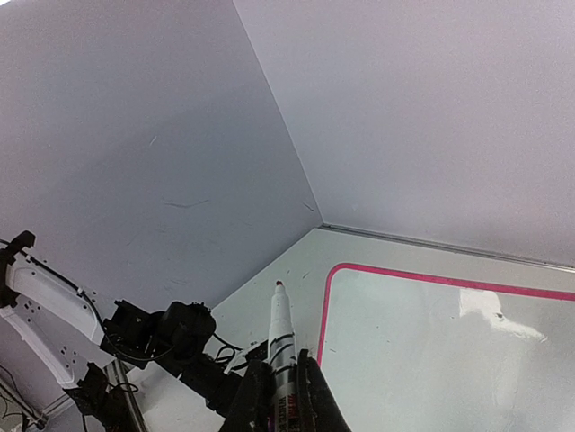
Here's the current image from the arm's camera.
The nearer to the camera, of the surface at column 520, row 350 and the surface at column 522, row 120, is the surface at column 520, row 350.
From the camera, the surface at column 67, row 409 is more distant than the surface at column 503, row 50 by 20 cm.
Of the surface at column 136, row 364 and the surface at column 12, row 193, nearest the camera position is the surface at column 136, row 364.
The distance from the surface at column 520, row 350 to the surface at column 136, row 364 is 46 cm.
